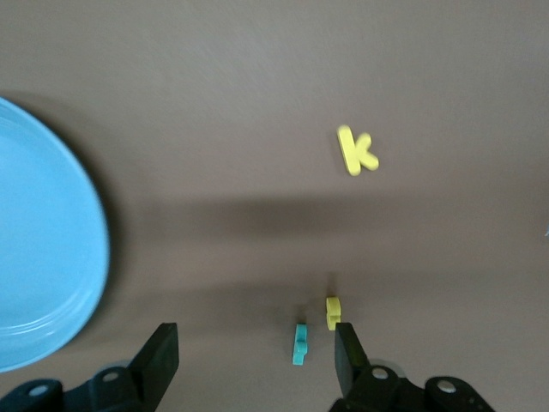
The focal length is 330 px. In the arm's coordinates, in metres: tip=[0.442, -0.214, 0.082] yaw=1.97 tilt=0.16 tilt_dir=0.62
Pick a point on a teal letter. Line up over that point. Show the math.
Teal letter: pixel (299, 343)
Where the gripper would land: (259, 262)
Error right in the image ≈ 0.029 m
Error up in the image ≈ -0.062 m
Image right, in the arm's axes = (cos(yaw), sin(yaw)) = (cos(1.97), sin(1.97)) = (-0.389, 0.921)
Image up, in the arm's axes = (-sin(yaw), cos(yaw)) = (-0.921, -0.389)
Move = error right * image right + error up * image up = 0.029 * (-0.389, 0.921) + (-0.062) * (-0.921, -0.389) = (0.046, 0.051) m
Goal = tip + move = (0.442, -0.214) + (0.046, 0.051) = (0.488, -0.163) m
Distance to move = sqrt(0.046^2 + 0.051^2) = 0.069 m
Lined up to begin with (within 0.02 m)? 0.069 >= 0.02, so no
